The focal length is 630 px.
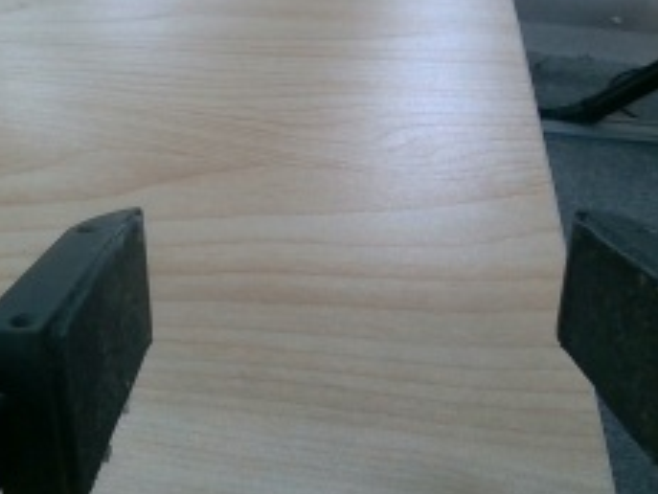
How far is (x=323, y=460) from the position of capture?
130 millimetres

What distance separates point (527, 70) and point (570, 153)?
1127 mm

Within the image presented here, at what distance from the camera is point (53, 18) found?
25.9 centimetres

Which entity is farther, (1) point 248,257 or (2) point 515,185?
(2) point 515,185

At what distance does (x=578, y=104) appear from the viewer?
4.339ft

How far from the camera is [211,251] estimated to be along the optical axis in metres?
0.17

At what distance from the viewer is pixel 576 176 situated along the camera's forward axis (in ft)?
4.02

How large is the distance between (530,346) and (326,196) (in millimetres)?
71

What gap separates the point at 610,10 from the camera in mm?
1706

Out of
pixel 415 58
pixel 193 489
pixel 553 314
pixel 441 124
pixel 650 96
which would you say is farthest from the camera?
pixel 650 96

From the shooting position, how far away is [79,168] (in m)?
0.19

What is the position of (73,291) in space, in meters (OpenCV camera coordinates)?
(-0.031, 0.005, 0.074)

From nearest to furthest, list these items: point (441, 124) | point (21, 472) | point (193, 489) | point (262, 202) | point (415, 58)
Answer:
point (21, 472), point (193, 489), point (262, 202), point (441, 124), point (415, 58)

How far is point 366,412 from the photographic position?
137 millimetres

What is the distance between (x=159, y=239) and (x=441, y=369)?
0.271 ft

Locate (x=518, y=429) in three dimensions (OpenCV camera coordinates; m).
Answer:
(0.040, 0.039, 0.135)

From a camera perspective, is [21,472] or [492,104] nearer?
[21,472]

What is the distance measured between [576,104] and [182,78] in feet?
4.15

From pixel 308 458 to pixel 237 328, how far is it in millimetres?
37

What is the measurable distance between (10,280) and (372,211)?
100 mm

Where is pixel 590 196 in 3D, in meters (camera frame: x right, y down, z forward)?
(0.490, -0.095, 1.187)

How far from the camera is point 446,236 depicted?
174 mm

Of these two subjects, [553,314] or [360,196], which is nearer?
[553,314]
